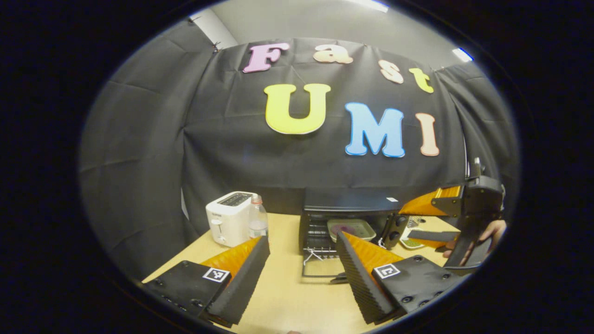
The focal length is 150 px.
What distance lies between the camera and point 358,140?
72.2 centimetres

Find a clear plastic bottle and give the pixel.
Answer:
(257, 218)

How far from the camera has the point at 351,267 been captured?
83 mm

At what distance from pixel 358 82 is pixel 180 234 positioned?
1.468 m

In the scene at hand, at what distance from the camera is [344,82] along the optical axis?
71.5 cm

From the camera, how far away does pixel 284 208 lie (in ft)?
2.523

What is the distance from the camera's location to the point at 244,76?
2.431 ft

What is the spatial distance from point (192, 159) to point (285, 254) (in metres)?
0.741

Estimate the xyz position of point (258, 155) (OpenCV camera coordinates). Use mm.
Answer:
(-195, -86, 740)

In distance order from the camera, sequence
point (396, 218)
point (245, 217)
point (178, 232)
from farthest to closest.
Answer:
point (178, 232) > point (245, 217) > point (396, 218)

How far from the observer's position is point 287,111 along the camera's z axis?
0.722 meters

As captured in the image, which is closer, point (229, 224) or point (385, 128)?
point (229, 224)

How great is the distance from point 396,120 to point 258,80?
2.898 ft

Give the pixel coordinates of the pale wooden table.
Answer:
(283, 297)

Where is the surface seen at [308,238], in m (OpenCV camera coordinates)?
(0.040, 0.269, 0.461)

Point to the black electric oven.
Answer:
(347, 215)

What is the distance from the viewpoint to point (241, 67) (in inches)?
29.38

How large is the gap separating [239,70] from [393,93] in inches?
41.49

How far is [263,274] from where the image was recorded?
331 millimetres

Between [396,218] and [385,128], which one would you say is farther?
[385,128]

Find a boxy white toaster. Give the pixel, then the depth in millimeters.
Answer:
(228,224), 409 millimeters
